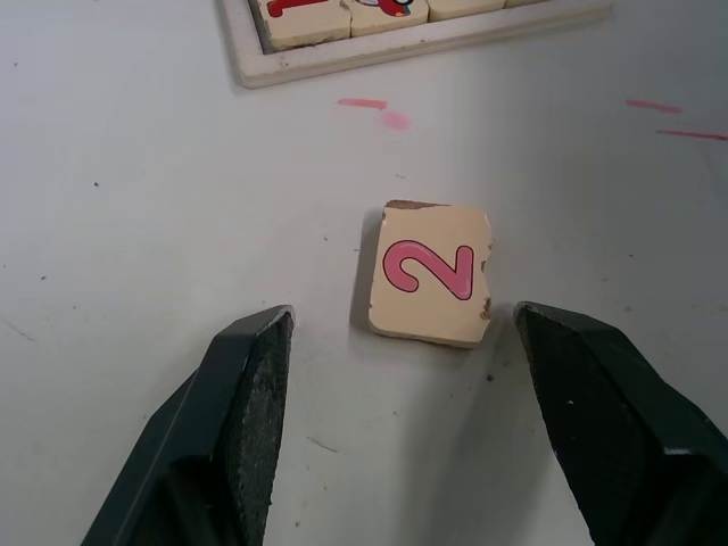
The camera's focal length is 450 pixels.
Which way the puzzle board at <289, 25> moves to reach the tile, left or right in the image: right.
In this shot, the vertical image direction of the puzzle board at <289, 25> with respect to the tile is up.
